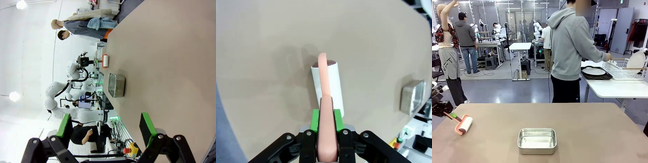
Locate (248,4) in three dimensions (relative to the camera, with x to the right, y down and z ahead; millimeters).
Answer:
(-122, -124, 156)

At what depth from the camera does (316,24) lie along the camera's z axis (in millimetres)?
225

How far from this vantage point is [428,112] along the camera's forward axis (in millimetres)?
1545

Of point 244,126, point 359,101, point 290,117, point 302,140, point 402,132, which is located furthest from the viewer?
point 402,132

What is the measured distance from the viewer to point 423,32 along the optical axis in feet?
1.861

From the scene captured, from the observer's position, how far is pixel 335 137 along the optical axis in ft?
0.341

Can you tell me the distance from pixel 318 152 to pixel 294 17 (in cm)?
20.6

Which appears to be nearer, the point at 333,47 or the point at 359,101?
the point at 333,47

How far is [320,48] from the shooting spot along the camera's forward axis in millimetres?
237

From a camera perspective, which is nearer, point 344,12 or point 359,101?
point 344,12

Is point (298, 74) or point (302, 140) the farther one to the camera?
point (298, 74)

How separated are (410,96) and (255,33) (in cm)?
49.7

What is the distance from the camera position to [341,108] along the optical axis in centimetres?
22.3

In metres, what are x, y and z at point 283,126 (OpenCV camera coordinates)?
(-0.074, 0.081, 0.219)

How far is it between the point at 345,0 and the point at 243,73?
0.256 meters

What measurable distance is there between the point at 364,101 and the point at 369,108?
1.38 inches

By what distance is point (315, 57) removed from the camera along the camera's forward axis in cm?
23.5

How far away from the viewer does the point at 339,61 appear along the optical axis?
26.5cm

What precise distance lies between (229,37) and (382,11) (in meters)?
0.395

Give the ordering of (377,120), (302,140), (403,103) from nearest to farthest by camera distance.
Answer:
(302,140), (377,120), (403,103)

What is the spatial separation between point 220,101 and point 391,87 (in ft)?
1.492

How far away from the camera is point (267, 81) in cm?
19.5

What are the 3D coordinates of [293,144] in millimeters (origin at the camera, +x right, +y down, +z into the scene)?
(-26, 52, 96)
